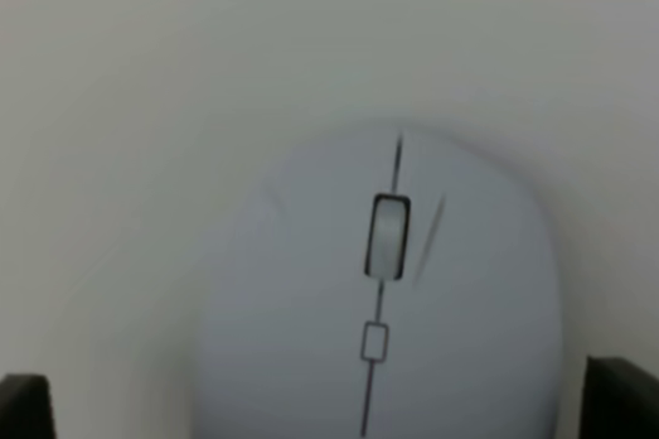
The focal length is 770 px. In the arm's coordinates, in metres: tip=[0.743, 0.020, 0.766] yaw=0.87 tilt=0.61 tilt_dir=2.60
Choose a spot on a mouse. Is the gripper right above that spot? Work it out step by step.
Mouse: pixel (379, 352)
Spot straight below the gripper: (316, 394)
Gap right in the picture ≈ 0.012 m
Gap up in the picture ≈ 0.007 m
Picture right, in the arm's axes = (cos(yaw), sin(yaw)) = (cos(0.87), sin(0.87)) = (0.645, 0.764)
Picture up, in the arm's axes = (-sin(yaw), cos(yaw)) = (-0.764, 0.645)
Move = gap right · picture right + gap up · picture up = 0.012 · (0.645, 0.764) + 0.007 · (-0.764, 0.645) = (0.002, 0.014) m
Goal = tip + move = (0.743, 0.020) + (0.002, 0.014) = (0.745, 0.034) m
Length of the move = √(0.002² + 0.014²) = 0.014 m
Lined up (within 0.02 m)? 0.014 < 0.02, so yes
